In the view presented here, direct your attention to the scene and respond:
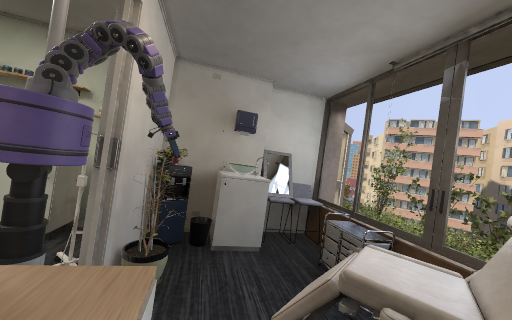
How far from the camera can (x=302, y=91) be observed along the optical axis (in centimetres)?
333.2

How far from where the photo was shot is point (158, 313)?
1352 mm

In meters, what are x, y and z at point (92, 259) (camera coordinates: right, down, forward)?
(-1.050, 0.639, 1.296)

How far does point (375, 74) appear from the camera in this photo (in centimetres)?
246.3

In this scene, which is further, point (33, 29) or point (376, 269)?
point (33, 29)

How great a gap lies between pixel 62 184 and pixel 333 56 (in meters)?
3.23

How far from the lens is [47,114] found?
2.410 ft

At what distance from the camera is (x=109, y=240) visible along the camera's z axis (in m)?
1.38

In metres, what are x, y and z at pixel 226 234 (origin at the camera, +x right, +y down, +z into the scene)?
(-0.345, 0.871, 2.359)

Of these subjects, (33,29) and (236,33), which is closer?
(236,33)

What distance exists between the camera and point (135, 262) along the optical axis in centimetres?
146.4

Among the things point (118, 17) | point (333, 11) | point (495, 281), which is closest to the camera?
point (495, 281)

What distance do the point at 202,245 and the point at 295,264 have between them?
1116mm

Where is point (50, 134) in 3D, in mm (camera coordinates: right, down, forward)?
(-760, -94, 747)

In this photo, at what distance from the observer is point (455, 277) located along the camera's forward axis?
110.0 cm

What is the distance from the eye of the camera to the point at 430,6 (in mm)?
1430

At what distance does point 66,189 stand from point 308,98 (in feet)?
11.49

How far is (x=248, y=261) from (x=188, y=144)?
168.1 cm

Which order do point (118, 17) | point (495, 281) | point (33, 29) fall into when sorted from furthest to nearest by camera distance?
point (33, 29), point (118, 17), point (495, 281)

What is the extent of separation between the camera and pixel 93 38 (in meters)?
0.87

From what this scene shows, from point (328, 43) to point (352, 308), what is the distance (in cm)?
214.5

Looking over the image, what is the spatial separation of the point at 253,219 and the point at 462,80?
232.5cm

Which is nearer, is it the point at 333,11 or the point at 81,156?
the point at 81,156
